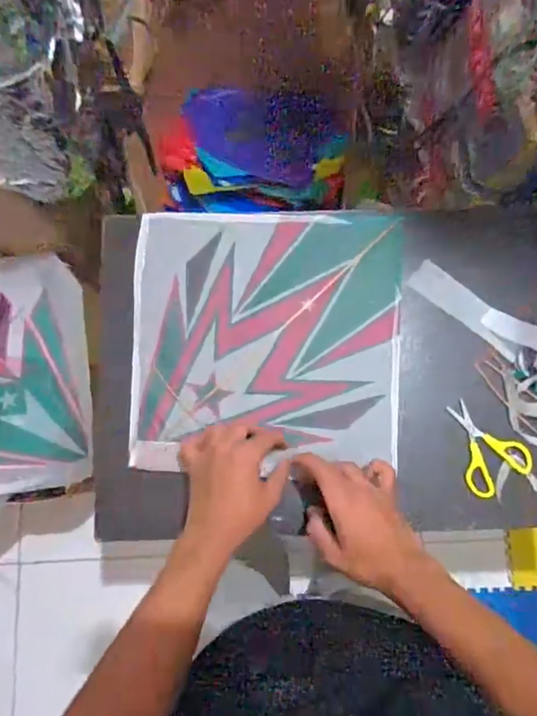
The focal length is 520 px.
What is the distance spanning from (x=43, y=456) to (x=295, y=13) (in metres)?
1.122

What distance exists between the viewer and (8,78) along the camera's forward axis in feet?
1.883

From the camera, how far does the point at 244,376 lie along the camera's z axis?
62.6 centimetres

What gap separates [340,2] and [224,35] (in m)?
0.276

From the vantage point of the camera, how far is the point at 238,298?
0.642m

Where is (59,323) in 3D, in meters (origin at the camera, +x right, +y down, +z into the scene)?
(-0.374, -0.062, 0.925)

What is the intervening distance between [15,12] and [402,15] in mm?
925

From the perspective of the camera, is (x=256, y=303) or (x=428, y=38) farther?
(x=428, y=38)

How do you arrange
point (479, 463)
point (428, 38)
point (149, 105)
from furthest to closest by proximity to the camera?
point (149, 105) > point (428, 38) > point (479, 463)

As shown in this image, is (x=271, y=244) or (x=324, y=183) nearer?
(x=271, y=244)

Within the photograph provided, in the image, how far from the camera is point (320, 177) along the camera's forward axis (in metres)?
1.267

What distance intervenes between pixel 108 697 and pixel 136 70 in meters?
1.249

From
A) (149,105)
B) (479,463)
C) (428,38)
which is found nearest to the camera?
(479,463)

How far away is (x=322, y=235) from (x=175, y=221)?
0.611 feet

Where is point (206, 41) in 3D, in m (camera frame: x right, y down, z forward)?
(-0.149, -0.755, 1.227)

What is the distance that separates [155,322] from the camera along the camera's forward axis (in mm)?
633

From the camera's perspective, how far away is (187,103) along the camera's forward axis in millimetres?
1253

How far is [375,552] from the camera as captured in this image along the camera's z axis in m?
0.520

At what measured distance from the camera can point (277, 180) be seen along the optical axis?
1303 millimetres

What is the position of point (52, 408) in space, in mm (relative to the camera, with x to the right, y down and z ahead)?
(-379, 88, 906)

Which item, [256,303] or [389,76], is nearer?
[256,303]

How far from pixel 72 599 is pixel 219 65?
1409 millimetres

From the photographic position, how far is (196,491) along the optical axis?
52.6 cm
